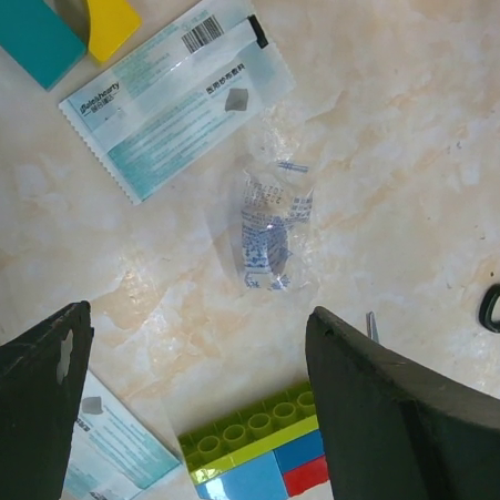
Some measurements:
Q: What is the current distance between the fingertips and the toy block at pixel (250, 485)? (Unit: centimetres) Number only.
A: 16.5
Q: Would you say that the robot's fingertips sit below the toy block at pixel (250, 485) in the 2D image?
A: no
